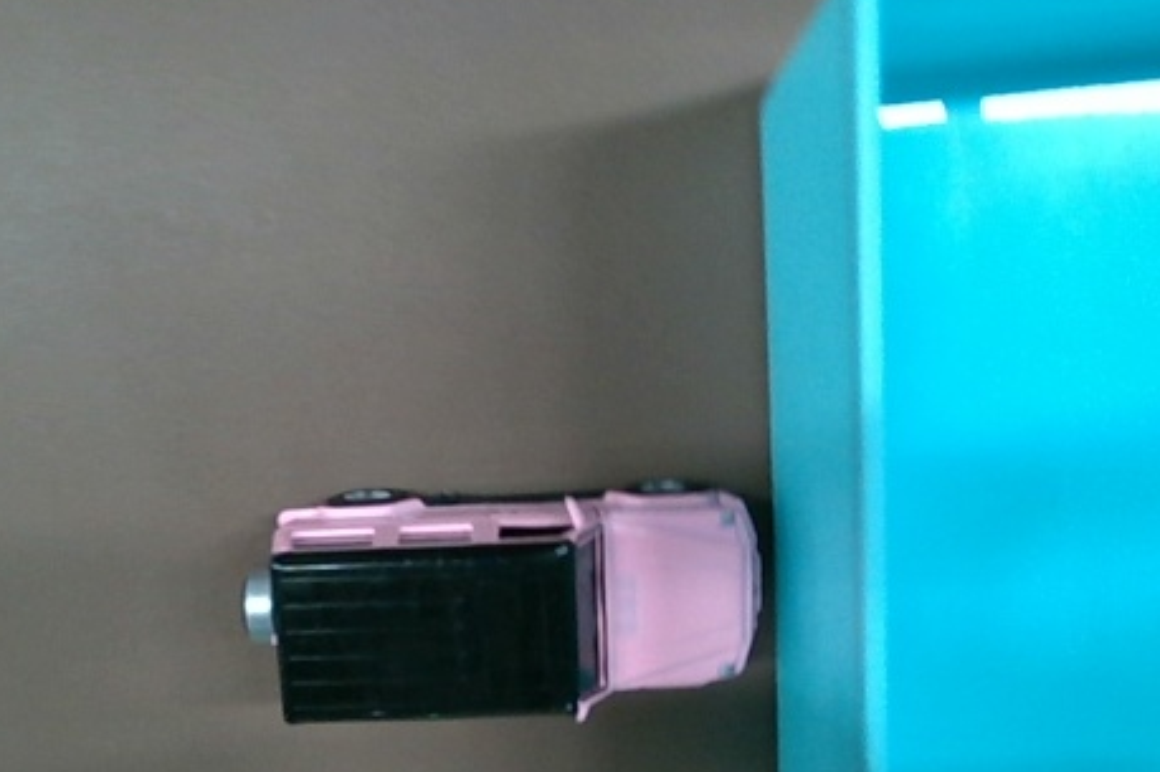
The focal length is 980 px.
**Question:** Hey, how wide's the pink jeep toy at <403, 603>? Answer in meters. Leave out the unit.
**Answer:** 0.049

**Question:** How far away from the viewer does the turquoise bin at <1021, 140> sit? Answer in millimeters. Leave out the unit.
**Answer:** 220

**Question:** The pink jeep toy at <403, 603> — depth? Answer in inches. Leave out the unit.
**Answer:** 8.4

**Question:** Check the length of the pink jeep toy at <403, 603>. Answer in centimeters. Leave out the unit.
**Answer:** 11.9

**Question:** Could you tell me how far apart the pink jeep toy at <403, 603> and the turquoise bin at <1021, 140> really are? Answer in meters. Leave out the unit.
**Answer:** 0.174

